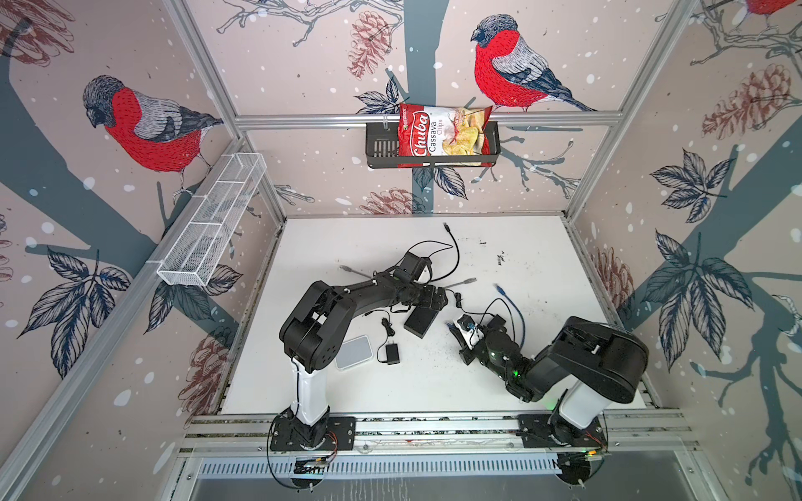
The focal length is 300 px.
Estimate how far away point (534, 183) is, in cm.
119.2
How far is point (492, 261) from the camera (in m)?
1.100
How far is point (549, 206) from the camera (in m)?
1.268
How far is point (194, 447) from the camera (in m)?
0.728
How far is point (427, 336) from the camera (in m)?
0.915
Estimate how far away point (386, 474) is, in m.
0.694
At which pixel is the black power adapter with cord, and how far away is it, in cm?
(392, 351), 85.8 cm
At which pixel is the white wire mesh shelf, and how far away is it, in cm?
(199, 242), 74.5 cm
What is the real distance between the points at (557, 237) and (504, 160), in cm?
37.1
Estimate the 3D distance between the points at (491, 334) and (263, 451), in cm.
60.9
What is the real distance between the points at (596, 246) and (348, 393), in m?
0.992
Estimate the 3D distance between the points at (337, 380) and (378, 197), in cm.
69.2
